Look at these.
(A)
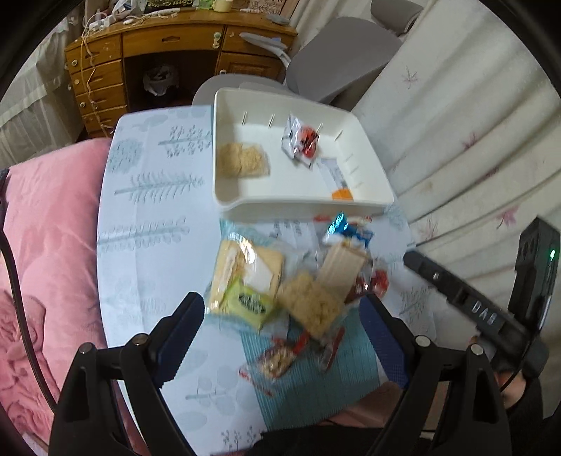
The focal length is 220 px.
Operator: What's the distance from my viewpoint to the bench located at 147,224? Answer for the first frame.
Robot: 28.7cm
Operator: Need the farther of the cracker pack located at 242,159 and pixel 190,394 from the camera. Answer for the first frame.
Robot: the cracker pack located at 242,159
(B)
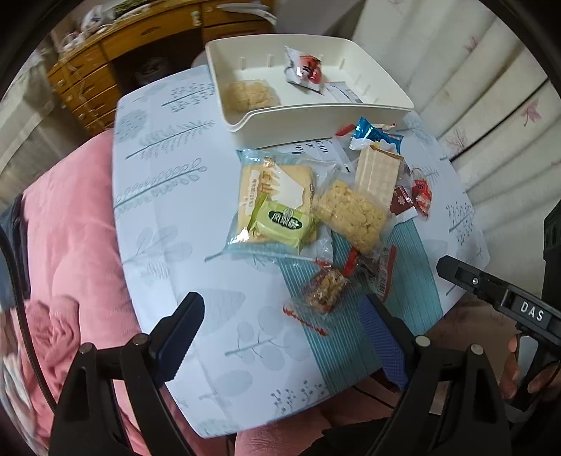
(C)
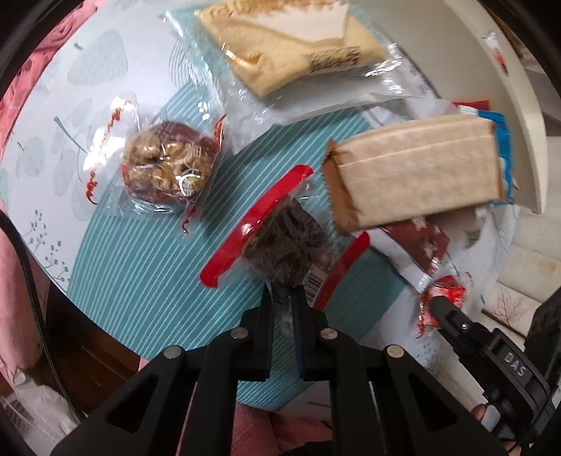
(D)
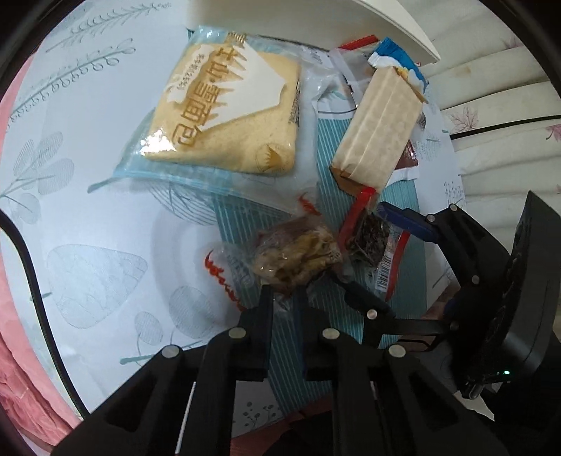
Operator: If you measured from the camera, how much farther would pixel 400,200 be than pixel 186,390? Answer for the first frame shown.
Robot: 27.3cm
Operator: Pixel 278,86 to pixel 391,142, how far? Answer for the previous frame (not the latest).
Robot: 7.8cm
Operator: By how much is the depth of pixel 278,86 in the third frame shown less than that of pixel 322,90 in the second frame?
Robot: 24.0cm
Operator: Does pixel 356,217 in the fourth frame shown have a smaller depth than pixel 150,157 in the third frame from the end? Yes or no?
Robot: yes
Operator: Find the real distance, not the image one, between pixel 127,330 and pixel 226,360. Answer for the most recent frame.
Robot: 9.8cm
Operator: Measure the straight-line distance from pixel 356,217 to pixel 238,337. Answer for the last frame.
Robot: 13.1cm
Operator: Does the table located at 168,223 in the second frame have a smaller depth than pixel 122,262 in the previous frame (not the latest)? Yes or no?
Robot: no
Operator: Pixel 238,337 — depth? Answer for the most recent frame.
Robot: 7.5cm
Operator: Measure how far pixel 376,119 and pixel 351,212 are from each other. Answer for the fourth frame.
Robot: 8.1cm
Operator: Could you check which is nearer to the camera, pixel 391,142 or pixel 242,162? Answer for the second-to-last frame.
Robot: pixel 391,142
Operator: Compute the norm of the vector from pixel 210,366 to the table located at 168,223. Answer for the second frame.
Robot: 19.2cm
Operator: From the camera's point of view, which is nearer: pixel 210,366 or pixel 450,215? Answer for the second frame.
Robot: pixel 210,366
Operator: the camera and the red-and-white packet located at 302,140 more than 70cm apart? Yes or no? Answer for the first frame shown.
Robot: no
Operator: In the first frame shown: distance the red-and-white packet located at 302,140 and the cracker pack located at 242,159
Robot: 12.1cm
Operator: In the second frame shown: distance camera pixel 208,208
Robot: 27.1cm
